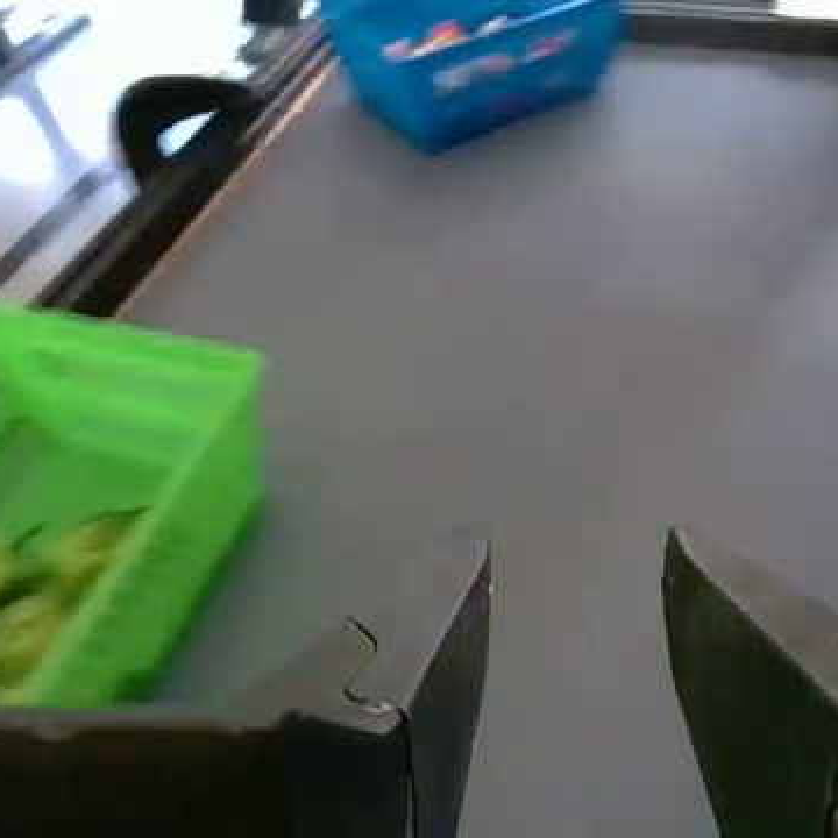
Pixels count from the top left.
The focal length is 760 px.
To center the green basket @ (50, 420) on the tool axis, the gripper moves 182 mm left and 37 mm down.
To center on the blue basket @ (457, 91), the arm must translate left.
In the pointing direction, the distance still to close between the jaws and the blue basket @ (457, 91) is 326 mm.
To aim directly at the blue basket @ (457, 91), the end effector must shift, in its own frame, up.
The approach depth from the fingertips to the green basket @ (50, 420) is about 163 mm.
